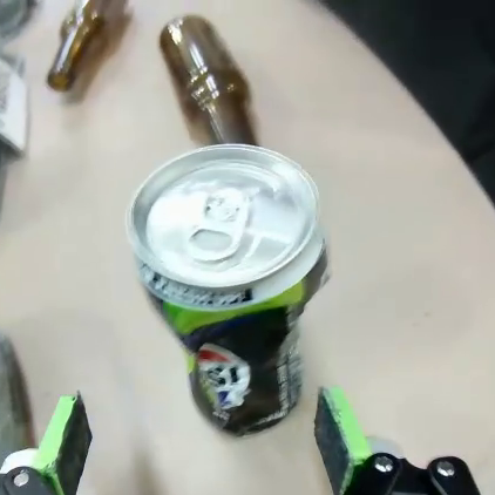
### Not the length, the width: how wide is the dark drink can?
5 centimetres

